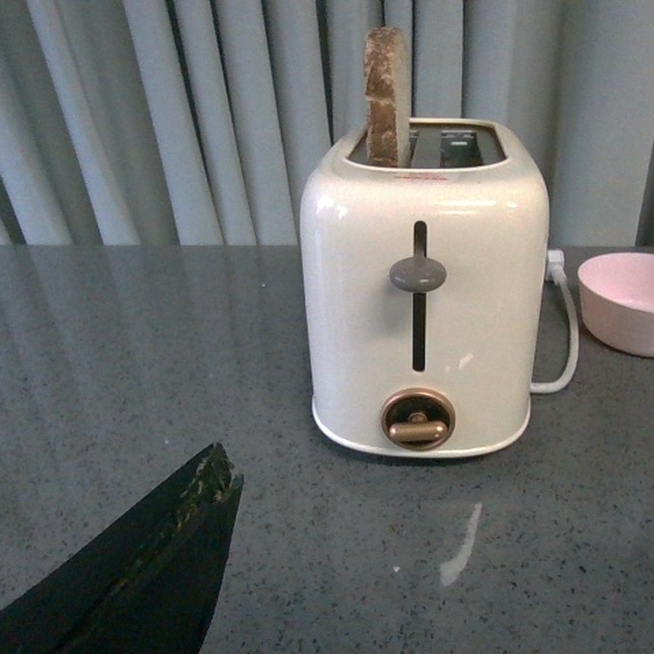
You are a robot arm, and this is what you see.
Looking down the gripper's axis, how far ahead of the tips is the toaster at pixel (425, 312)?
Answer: 149 mm
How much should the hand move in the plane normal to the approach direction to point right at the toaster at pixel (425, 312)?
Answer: right 5 mm; down 50 mm
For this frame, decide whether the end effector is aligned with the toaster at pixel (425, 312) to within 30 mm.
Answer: no
